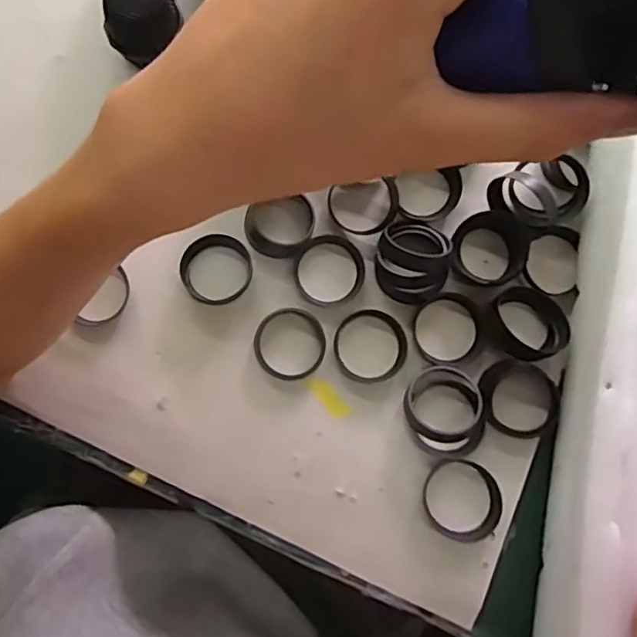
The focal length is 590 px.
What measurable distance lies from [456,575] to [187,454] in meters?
0.170

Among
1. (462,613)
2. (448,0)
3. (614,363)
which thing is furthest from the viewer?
(462,613)

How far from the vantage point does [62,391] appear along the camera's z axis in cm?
36.1

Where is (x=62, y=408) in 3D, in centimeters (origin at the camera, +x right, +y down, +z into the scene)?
(-15.8, 5.4, 36.1)

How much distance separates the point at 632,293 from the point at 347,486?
0.627ft

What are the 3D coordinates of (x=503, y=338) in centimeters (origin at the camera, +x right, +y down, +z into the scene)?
(11.1, 1.0, 38.1)

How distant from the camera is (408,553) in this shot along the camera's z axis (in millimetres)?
371

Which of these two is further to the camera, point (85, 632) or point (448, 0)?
point (85, 632)

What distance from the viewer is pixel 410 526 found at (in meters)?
0.372

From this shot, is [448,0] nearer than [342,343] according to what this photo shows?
Yes

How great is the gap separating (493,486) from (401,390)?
0.074 metres

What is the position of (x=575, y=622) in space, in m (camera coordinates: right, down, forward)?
(0.127, 0.150, 0.338)

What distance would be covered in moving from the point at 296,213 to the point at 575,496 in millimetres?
220

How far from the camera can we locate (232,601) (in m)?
0.452

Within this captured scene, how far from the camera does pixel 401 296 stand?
1.208ft

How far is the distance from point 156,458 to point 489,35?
0.302 meters

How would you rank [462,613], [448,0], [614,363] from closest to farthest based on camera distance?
[448,0]
[614,363]
[462,613]

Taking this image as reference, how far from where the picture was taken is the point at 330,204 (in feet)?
1.236

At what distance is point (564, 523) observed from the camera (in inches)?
14.07

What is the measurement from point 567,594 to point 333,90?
0.309 meters

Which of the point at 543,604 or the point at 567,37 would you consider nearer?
the point at 567,37

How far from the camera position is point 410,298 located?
367 mm

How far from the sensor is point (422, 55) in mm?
144
